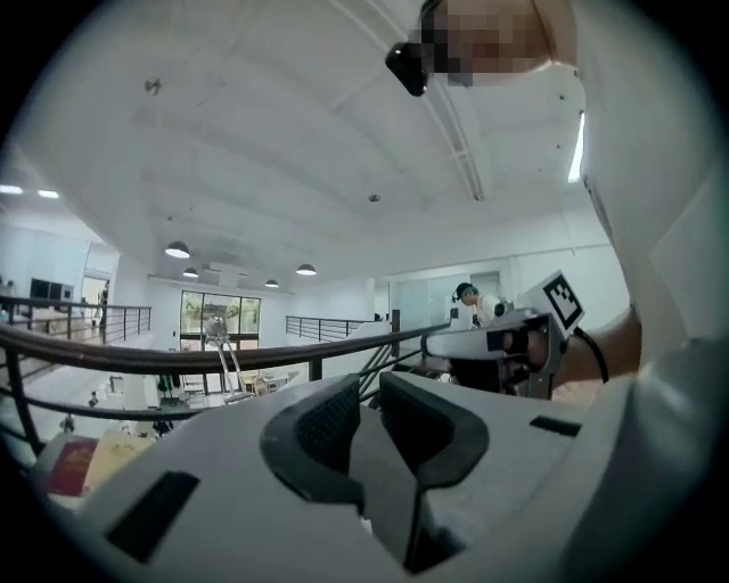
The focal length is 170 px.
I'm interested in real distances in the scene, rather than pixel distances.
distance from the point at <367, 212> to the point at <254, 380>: 8.17 m.
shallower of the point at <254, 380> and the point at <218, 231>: The point at <218, 231>.
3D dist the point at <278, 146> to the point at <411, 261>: 3.62 m.
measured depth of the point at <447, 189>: 3.23 m.
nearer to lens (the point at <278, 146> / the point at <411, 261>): The point at <278, 146>.
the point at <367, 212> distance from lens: 4.35 m.
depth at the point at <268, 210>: 3.96 m.
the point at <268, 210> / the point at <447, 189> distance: 4.40 m.
